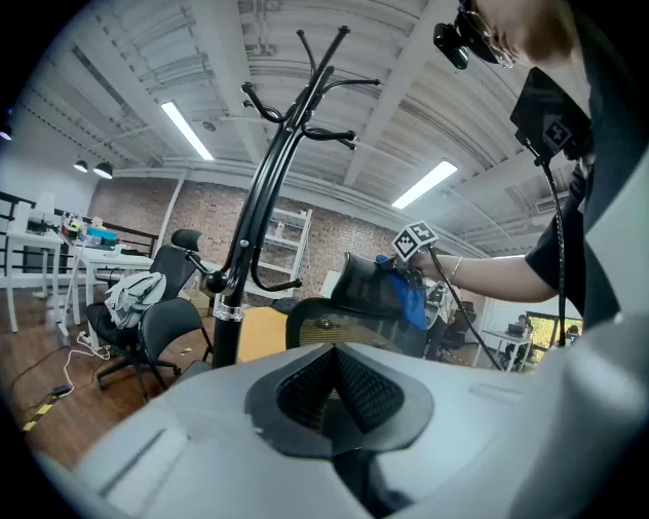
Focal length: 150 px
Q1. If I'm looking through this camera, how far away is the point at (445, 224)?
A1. 2.86 meters from the camera.

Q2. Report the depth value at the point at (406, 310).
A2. Looks like 0.44 meters.

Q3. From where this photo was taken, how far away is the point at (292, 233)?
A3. I'd estimate 2.83 meters.

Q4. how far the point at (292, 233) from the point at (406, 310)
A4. The distance is about 2.61 meters.

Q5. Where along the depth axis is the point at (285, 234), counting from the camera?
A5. I'd say 2.81 meters.

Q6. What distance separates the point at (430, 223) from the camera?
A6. Roughly 2.71 meters from the viewpoint.

